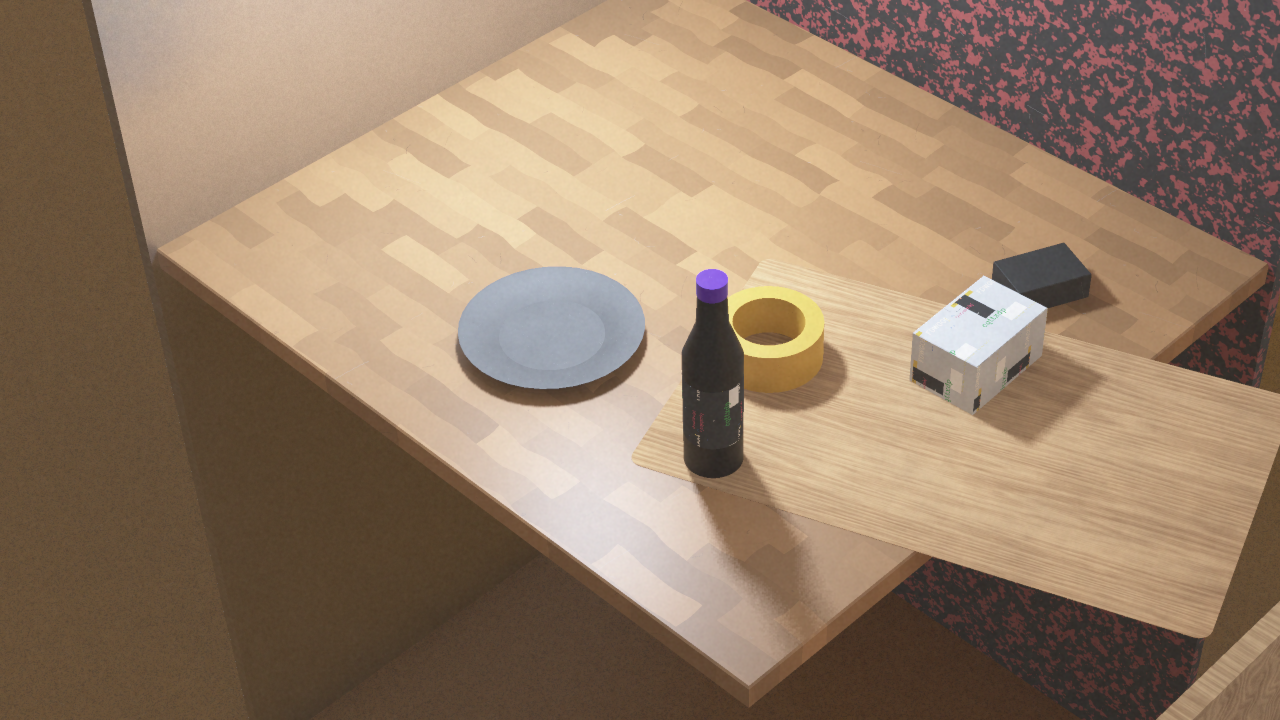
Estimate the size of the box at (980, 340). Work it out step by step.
Real span ≈ 14.2 cm
Edge pixels: (925, 388), (1029, 299)
Span in pixels = √((1029 - 925)² + (388 - 299)²) = 137 px
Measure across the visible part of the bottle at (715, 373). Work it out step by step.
Real span ≈ 5.8 cm
Edge pixels: (682, 373), (743, 373)
Span in pixels = 743 - 682 = 61 px
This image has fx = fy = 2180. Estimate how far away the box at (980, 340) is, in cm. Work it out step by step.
Distance = focal length × real span / span in pixels = 2180 × 14.2 / 137 = 226.0 cm
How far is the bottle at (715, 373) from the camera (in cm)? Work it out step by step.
Distance = focal length × real span / span in pixels = 2180 × 5.8 / 61 = 207.3 cm
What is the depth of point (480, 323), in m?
2.324
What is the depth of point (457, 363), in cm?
229.5
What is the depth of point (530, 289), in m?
2.366
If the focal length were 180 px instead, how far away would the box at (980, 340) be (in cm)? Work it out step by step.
Distance = focal length × real span / span in pixels = 180 × 14.2 / 137 = 18.7 cm
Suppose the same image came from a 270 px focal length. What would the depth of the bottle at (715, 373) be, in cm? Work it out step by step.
Distance = focal length × real span / span in pixels = 270 × 5.8 / 61 = 25.7 cm
